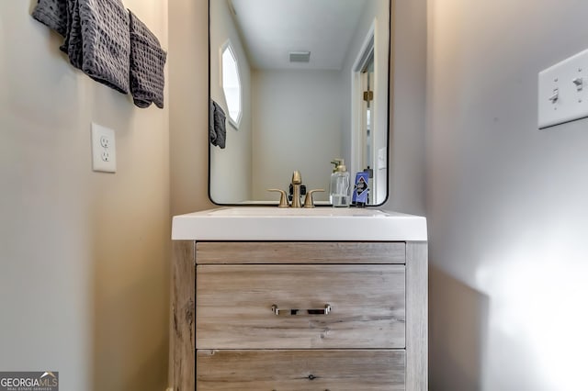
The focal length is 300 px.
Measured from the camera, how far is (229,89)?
49.3 inches

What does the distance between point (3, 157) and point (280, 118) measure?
2.91 ft

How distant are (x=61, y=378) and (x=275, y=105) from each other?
3.54ft

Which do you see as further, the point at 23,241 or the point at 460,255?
the point at 460,255

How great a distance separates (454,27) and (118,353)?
1504mm

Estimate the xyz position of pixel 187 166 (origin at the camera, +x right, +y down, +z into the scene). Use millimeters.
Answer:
(-437, -119, 1230)

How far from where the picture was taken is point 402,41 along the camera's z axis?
122 cm

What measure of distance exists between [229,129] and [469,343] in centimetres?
114

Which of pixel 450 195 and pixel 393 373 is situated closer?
pixel 393 373

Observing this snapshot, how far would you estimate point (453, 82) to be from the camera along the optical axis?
102 cm

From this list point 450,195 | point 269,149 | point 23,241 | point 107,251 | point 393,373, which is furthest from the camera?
point 269,149

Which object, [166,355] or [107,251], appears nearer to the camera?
[107,251]

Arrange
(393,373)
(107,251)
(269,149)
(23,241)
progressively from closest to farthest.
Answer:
1. (23,241)
2. (393,373)
3. (107,251)
4. (269,149)

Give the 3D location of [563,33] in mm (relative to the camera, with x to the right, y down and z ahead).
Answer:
(539, -324, 596)

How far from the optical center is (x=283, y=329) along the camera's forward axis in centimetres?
70

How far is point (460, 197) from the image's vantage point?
979 mm

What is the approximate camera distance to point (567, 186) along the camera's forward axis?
1.93 ft

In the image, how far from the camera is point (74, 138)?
0.71m

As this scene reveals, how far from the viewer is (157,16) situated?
3.67ft

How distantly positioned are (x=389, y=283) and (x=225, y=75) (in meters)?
1.03

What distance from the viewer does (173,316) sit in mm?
699

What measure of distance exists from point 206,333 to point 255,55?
106 cm

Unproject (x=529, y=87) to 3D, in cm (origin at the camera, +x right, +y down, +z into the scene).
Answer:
(54, -25, 69)
